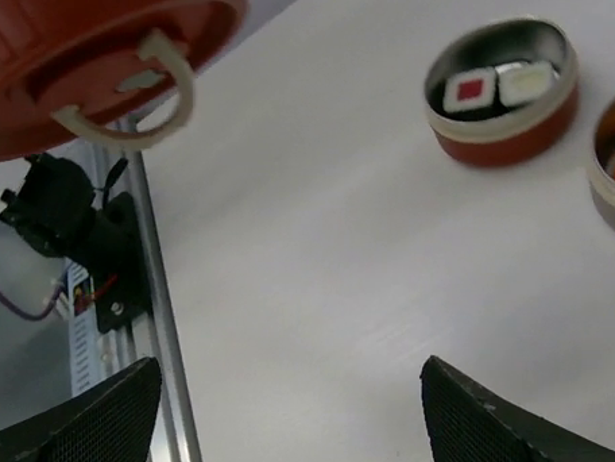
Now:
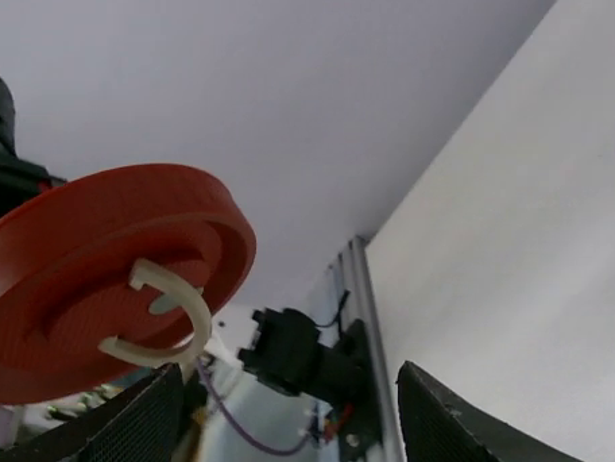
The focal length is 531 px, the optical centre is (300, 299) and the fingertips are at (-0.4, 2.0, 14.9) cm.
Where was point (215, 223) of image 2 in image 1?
[222, 5]
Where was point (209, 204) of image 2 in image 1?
out of view
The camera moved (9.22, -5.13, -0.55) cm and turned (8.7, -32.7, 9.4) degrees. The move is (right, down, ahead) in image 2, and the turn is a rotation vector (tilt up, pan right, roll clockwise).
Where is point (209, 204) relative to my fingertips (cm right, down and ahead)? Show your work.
Same point in image 1: out of view, so can't triangulate
Depth ≈ 17.7 cm
Right of the camera = (x − centre x) × depth ÷ focal length = (209 − 300) × 17.7 ÷ 531 = -3.0 cm
Down from the camera = (y − centre y) × depth ÷ focal length = (204 − 299) × 17.7 ÷ 531 = -3.2 cm
From the fingertips = (right, down, depth) − fingertips = (-3.0, -3.2, 17.7) − (-0.4, 2.0, 14.9) = (-2.6, -5.2, 2.8) cm
Between the fingers? no
